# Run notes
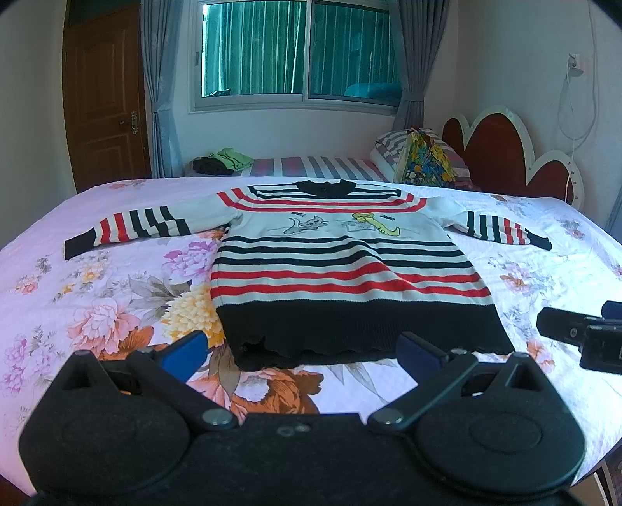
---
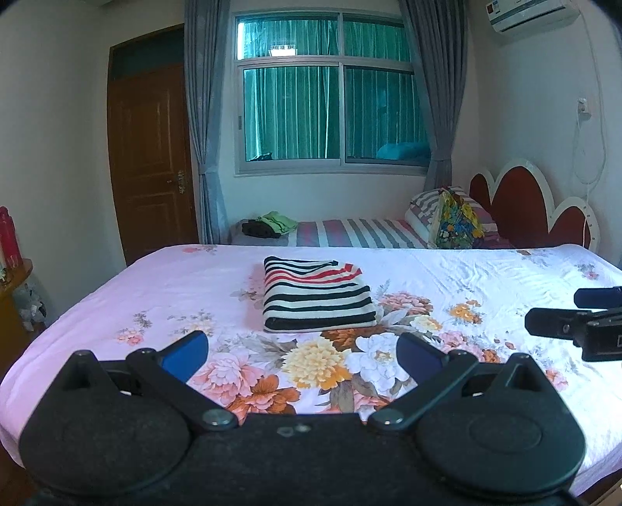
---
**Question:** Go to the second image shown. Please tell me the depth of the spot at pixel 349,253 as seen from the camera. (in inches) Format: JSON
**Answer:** {"result_in": 35.2}

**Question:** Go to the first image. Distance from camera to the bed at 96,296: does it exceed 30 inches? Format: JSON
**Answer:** {"result": false}

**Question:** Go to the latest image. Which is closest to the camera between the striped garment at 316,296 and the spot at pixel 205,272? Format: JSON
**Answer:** {"result": "striped garment at 316,296"}

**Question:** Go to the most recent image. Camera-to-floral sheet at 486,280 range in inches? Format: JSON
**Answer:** {"result_in": 27.6}

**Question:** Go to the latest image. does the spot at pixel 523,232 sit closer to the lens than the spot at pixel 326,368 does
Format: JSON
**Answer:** {"result": false}

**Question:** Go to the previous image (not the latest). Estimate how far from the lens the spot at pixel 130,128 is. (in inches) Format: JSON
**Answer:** {"result_in": 67.6}

